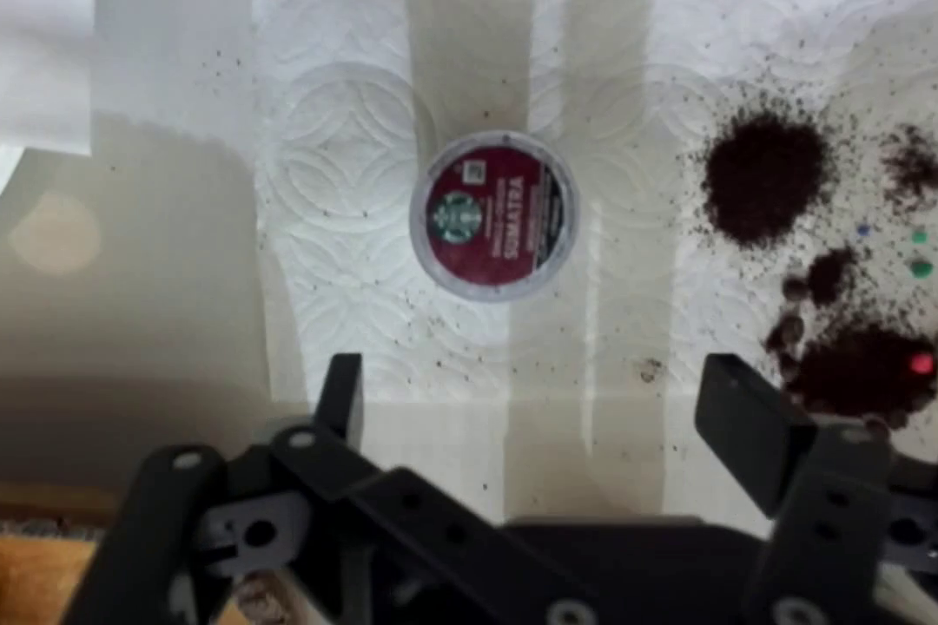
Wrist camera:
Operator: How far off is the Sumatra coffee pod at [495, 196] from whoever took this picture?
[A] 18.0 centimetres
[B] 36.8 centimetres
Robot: A
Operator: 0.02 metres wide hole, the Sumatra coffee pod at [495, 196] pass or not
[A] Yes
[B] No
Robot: B
